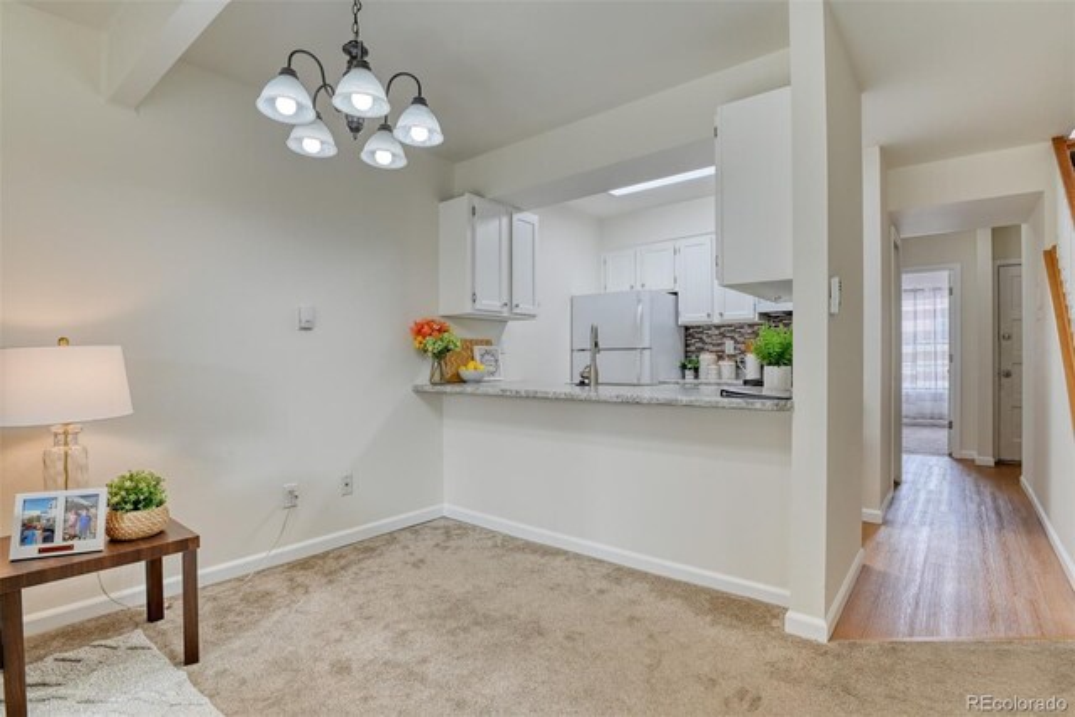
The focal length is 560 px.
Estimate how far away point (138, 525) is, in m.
1.97
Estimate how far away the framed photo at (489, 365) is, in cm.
418.0
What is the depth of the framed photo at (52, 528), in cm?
183.0
